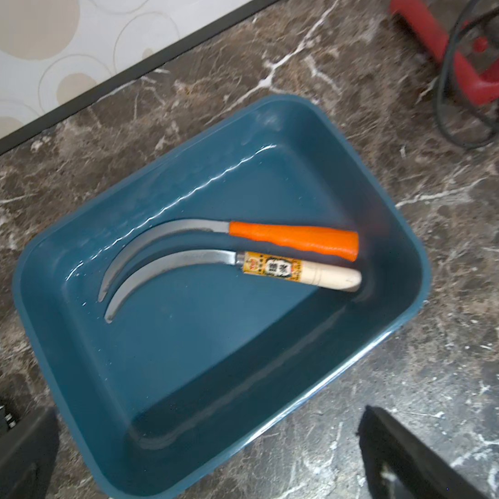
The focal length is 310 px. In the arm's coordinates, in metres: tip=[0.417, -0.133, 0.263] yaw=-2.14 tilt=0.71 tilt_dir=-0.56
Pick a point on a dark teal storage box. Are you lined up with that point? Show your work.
Dark teal storage box: pixel (202, 378)
Where the gripper would land if lowered vertically: (213, 357)
Error right in the image: about -0.012 m
Error up in the image: about -0.021 m
Image right, in the arm's axes = (cos(yaw), sin(yaw)) = (cos(-2.14), sin(-2.14)) = (-0.539, -0.842)
Image up, in the arm's axes = (-sin(yaw), cos(yaw)) = (0.842, -0.539)
Move = error right * image right + error up * image up = -0.012 * (-0.539, -0.842) + (-0.021) * (0.842, -0.539) = (-0.011, 0.021) m
Goal = tip + move = (0.417, -0.133) + (-0.011, 0.021) = (0.406, -0.112) m
Distance to move = sqrt((-0.011)^2 + 0.021^2) = 0.024 m
Lined up (within 0.02 m)? 0.024 >= 0.02, so no
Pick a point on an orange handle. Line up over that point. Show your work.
Orange handle: pixel (292, 238)
Where the gripper would land if lowered vertically: (213, 357)
Error right in the image: about 0.090 m
Error up in the image: about 0.119 m
Image right, in the arm's axes = (cos(yaw), sin(yaw)) = (cos(-2.14), sin(-2.14)) = (-0.539, -0.842)
Image up, in the arm's axes = (-sin(yaw), cos(yaw)) = (0.842, -0.539)
Move = error right * image right + error up * image up = 0.090 * (-0.539, -0.842) + 0.119 * (0.842, -0.539) = (0.052, -0.140) m
Goal = tip + move = (0.417, -0.133) + (0.052, -0.140) = (0.469, -0.273) m
Distance to move = sqrt(0.052^2 + (-0.140)^2) = 0.149 m
Already lined up (within 0.02 m)? 0.149 >= 0.02, so no
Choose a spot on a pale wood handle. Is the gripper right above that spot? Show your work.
Pale wood handle: pixel (307, 274)
Where the gripper would land if lowered vertically: (213, 357)
Error right in the image: about 0.101 m
Error up in the image: about 0.080 m
Image right, in the arm's axes = (cos(yaw), sin(yaw)) = (cos(-2.14), sin(-2.14)) = (-0.539, -0.842)
Image up, in the arm's axes = (-sin(yaw), cos(yaw)) = (0.842, -0.539)
Move = error right * image right + error up * image up = 0.101 * (-0.539, -0.842) + 0.080 * (0.842, -0.539) = (0.013, -0.128) m
Goal = tip + move = (0.417, -0.133) + (0.013, -0.128) = (0.430, -0.261) m
Distance to move = sqrt(0.013^2 + (-0.128)^2) = 0.129 m
Lined up (within 0.02 m)? 0.129 >= 0.02, so no
